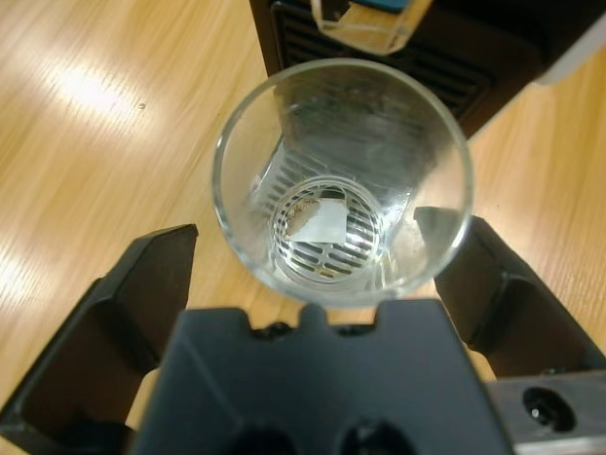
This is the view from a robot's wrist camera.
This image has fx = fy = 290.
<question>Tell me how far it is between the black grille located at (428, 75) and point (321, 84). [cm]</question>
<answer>3.3</answer>
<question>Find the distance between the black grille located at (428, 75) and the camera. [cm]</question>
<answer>9.1</answer>
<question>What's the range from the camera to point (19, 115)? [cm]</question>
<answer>20.9</answer>
